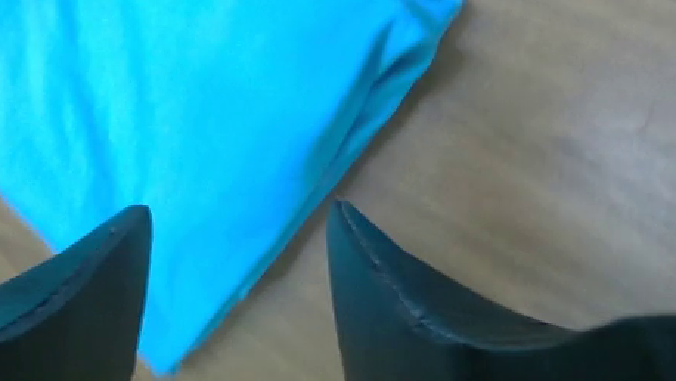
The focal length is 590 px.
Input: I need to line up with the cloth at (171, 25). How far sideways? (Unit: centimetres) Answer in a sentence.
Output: To line the gripper up with the cloth at (171, 25), it needs to move 3.4 centimetres to the left.
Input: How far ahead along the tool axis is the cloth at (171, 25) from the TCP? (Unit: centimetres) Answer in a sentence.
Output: The fingertips would come level with the cloth at (171, 25) after a forward move of 13.0 centimetres.
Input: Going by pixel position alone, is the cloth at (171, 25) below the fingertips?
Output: No.
